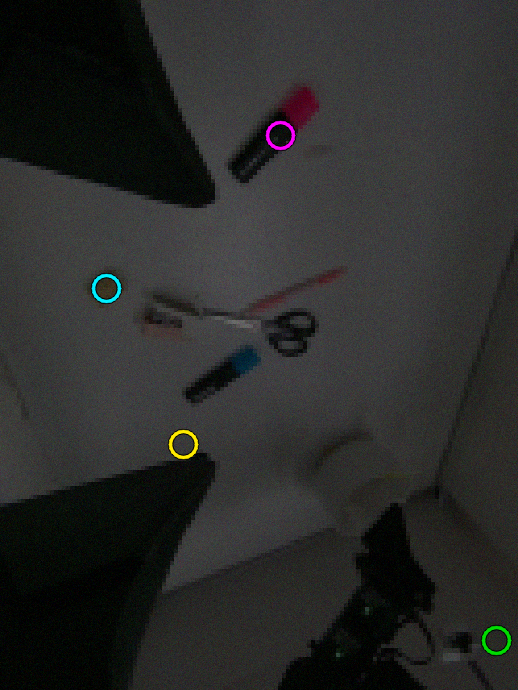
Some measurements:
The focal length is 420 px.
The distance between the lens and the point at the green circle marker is 29 in.
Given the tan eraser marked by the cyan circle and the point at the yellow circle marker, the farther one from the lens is the point at the yellow circle marker.
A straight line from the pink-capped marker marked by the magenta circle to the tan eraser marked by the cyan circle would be 9 in long.
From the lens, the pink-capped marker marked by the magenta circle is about 16 in away.
